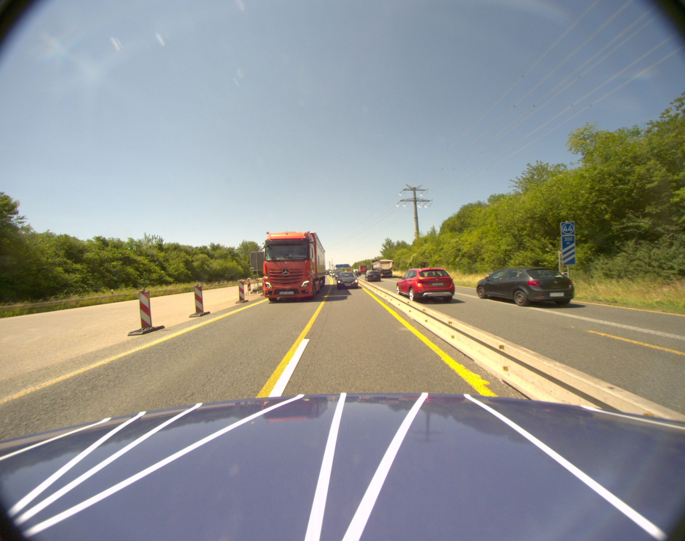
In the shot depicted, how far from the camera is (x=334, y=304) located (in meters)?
11.7

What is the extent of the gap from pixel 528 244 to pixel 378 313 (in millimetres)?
14003

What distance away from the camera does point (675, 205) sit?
358 inches

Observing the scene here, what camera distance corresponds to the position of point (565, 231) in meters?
12.0

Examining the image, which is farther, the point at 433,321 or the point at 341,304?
the point at 341,304

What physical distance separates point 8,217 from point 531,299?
38366 millimetres

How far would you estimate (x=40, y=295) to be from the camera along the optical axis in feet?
75.3

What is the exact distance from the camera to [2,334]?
32.1ft

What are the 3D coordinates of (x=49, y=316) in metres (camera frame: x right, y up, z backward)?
(-19.29, -2.84, -15.78)

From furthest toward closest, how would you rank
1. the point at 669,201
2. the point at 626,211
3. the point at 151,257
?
the point at 151,257 > the point at 626,211 > the point at 669,201

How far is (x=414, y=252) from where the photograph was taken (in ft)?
173

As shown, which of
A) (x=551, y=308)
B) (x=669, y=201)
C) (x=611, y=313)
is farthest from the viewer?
(x=669, y=201)

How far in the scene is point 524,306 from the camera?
9611mm

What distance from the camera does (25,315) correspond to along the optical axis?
17670mm

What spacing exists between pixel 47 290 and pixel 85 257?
662 centimetres

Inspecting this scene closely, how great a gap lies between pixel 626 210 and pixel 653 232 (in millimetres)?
1720

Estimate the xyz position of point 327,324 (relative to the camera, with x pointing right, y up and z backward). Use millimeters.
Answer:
(-510, -1608, -7591)

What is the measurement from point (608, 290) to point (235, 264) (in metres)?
63.4

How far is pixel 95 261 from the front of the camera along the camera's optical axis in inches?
1117

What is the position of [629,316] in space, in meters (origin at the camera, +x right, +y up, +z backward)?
(8.55, -1.30, -7.20)

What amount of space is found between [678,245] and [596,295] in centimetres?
775

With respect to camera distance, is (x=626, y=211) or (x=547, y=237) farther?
(x=547, y=237)

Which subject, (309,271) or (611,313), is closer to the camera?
(611,313)
